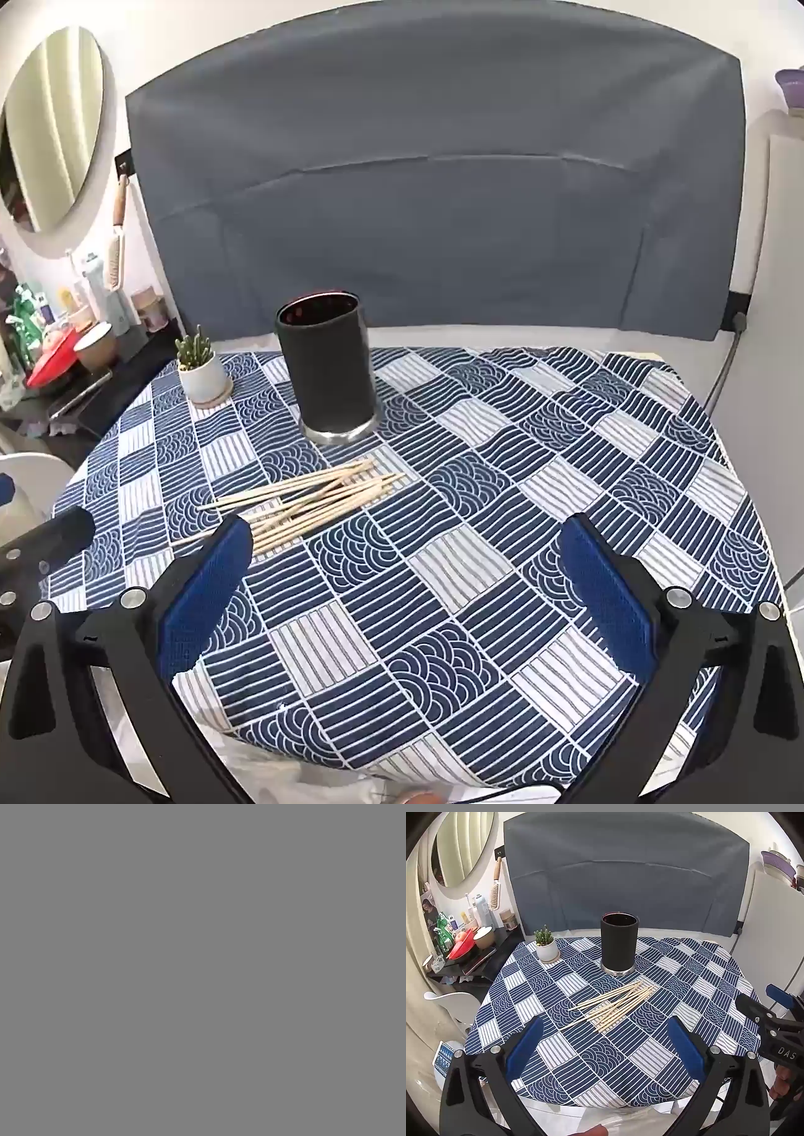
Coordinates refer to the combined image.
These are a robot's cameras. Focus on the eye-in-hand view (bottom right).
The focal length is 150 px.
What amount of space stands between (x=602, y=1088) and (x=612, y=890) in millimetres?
650

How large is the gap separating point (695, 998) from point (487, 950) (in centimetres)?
76.3

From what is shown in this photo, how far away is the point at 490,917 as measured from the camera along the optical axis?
0.592 metres

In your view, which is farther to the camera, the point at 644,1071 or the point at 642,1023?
the point at 642,1023

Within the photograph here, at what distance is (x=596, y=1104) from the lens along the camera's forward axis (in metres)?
0.215

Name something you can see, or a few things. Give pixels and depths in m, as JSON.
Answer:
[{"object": "dark holder", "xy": [619, 942], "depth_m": 0.398}, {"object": "small potted cactus", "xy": [546, 947], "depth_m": 0.475}, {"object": "chopsticks", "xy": [612, 1005], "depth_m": 0.381}, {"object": "worktop", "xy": [692, 971], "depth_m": 0.475}]

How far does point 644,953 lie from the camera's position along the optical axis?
55.3 cm

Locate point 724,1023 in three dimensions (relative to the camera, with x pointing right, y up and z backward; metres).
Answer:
(0.336, -0.138, -0.317)

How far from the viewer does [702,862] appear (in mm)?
425

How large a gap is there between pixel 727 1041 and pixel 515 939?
89.0 centimetres

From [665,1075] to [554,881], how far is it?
0.731 m

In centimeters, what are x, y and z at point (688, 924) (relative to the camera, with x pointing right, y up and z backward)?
(41.8, 25.0, -64.9)

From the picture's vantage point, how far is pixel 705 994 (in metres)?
0.396

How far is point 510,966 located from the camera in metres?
0.517

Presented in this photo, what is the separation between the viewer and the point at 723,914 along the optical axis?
0.581m

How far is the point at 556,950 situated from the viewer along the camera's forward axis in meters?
0.515

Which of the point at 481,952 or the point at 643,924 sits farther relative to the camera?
the point at 643,924

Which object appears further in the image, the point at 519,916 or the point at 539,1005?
the point at 519,916
